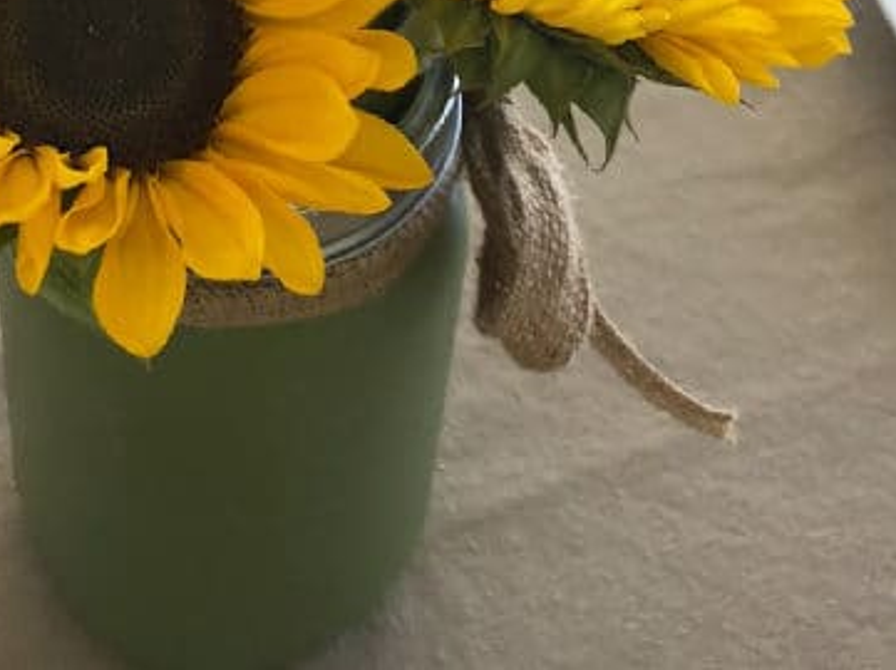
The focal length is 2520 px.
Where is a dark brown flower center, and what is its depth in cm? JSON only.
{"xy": [98, 31], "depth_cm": 45.6}
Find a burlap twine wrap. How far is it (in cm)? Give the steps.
Pixel: (505, 261)
Opposite edges: (192, 281), (733, 415)
Apparent size = sqrt((733 - 192)^2 + (415 - 281)^2) = 557 px
True size: about 12.1 cm
Depth = focal length * true size / apparent size = 2520 * 12.1 / 557 = 54.7 cm
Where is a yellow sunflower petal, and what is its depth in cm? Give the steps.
Pixel: (140, 281)
Opposite edges: (137, 356), (145, 187)
Apparent size = sqrt((145 - 137)^2 + (356 - 187)^2) = 169 px
True size: about 3.0 cm
Depth = focal length * true size / apparent size = 2520 * 3.0 / 169 = 44.7 cm
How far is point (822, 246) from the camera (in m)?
0.702
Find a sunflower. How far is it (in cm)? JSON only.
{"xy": [93, 13], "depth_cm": 45.6}
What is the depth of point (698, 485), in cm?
65.9
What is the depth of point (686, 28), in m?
0.438
